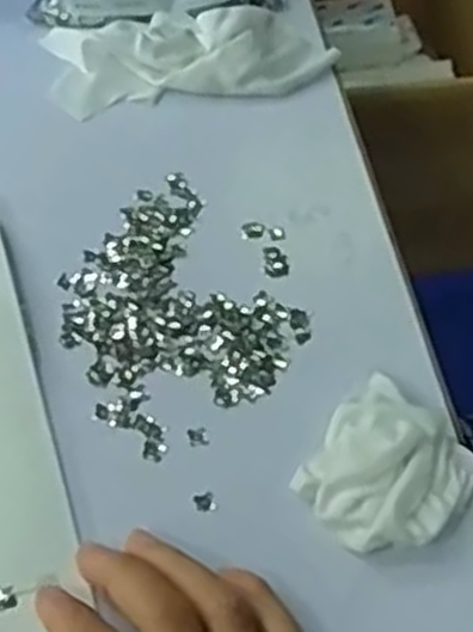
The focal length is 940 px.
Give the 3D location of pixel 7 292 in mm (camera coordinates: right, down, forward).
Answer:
(-105, -11, 431)

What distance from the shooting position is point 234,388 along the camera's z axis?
16.47 inches

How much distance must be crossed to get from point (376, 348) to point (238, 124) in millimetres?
157

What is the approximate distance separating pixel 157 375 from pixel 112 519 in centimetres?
6.8

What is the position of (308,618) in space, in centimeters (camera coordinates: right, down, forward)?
(2.7, 11.5, 36.5)

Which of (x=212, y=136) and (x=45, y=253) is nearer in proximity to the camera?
(x=45, y=253)

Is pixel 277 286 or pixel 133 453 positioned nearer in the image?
pixel 133 453

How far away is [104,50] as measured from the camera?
514 mm

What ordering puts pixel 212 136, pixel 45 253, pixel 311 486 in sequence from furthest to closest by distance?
1. pixel 212 136
2. pixel 45 253
3. pixel 311 486

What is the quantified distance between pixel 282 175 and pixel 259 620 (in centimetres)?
23.6

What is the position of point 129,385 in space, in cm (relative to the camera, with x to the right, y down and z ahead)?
(-4.7, 3.0, 41.5)

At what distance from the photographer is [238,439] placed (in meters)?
0.405

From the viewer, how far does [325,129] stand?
20.13 inches

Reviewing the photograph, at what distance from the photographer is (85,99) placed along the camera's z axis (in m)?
0.510

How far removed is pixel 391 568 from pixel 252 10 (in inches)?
12.80

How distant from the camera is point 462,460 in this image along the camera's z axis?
396 mm

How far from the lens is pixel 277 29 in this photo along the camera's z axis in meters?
0.545

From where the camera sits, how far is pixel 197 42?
20.45 inches

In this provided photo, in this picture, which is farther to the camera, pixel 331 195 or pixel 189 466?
pixel 331 195

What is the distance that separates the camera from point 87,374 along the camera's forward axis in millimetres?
414

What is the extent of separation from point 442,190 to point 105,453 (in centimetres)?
40.8

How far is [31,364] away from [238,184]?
14.7cm

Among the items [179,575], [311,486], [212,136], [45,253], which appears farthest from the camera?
[212,136]
